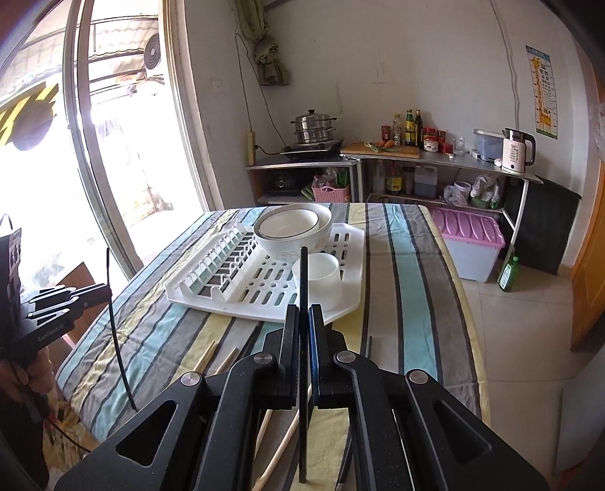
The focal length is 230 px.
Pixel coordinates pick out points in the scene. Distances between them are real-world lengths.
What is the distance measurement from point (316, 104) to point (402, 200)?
941 mm

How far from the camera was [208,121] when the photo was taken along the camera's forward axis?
110.5cm

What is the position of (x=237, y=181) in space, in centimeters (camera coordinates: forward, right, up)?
(142.0, -40.9, 46.4)

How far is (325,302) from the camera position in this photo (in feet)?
1.057

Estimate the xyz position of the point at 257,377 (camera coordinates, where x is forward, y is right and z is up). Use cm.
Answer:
(6.9, -1.4, -4.1)

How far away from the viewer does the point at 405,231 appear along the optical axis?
49.8 centimetres

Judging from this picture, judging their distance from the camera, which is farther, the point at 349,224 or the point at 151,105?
the point at 151,105

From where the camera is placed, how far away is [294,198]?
4.963 feet

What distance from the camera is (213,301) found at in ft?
1.256

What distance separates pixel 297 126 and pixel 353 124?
419 mm

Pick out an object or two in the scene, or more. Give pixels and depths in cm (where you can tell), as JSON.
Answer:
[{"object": "table", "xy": [408, 287], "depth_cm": 35.6}, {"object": "green bottle", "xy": [508, 274]}, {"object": "pink-lidded bin", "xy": [469, 242], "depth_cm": 103.8}, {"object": "glass door", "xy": [114, 151]}]

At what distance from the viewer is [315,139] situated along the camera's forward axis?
1.322m

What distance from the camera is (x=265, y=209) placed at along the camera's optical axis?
71.2 cm

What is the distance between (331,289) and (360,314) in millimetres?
64

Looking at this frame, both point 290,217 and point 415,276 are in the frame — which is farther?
point 290,217

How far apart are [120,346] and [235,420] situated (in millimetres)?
439

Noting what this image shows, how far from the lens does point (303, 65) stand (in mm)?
1293

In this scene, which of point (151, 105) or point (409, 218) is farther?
point (151, 105)
